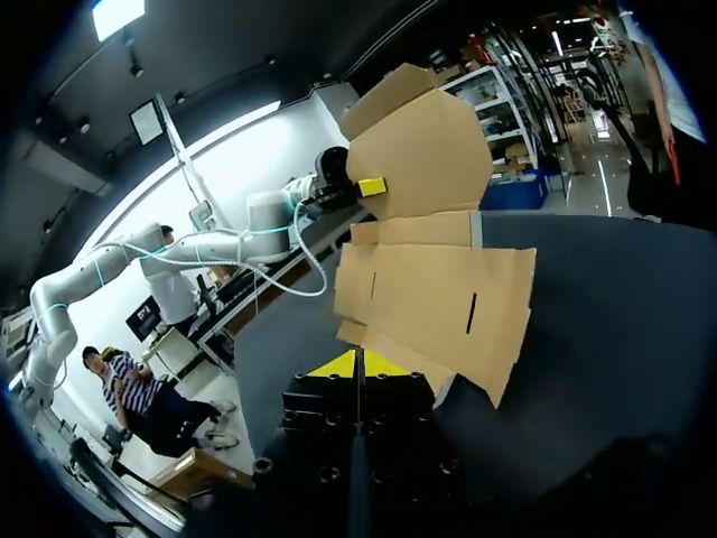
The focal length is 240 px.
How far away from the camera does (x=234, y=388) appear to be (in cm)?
183.3

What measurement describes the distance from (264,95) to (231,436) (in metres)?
4.14

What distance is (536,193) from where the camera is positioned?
161.4 centimetres

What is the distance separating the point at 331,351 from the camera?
40.6cm

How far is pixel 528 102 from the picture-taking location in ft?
5.04

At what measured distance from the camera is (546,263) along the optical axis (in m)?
0.29

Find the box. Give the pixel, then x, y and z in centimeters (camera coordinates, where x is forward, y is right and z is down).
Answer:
(431, 297), at (27.3, 8.4, 3.4)

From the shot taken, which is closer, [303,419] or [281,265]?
[303,419]

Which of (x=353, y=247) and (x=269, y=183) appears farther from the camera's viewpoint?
(x=269, y=183)

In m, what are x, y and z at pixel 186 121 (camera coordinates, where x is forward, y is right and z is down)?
(2.136, -2.462, -2.082)

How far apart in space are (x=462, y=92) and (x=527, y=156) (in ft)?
3.12

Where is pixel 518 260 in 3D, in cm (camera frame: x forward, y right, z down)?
(16.8, 13.2, -0.8)

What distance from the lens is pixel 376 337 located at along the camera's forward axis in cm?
35.8

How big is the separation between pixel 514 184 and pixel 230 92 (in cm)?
387.1

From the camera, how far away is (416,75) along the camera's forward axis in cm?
18.0

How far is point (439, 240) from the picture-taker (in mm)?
269

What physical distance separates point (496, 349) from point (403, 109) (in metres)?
0.27

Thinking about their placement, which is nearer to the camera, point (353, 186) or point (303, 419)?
point (303, 419)
